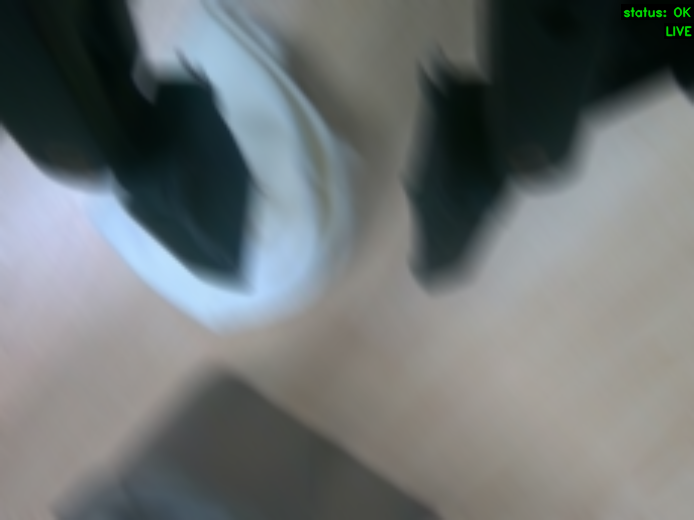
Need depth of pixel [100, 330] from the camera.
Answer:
201 millimetres
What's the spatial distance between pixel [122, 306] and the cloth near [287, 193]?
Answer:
92 millimetres
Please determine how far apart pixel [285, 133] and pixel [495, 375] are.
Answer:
140 millimetres
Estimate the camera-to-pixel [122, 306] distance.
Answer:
198 millimetres
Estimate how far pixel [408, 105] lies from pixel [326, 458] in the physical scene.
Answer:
148 millimetres
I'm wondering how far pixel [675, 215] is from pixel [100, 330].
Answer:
247 millimetres
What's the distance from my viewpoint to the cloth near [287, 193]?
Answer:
157 millimetres
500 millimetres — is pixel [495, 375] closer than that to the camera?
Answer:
Yes
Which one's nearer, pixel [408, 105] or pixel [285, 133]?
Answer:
Pixel [285, 133]
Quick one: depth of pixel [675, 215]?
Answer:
192 millimetres
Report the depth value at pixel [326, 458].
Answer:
200 millimetres
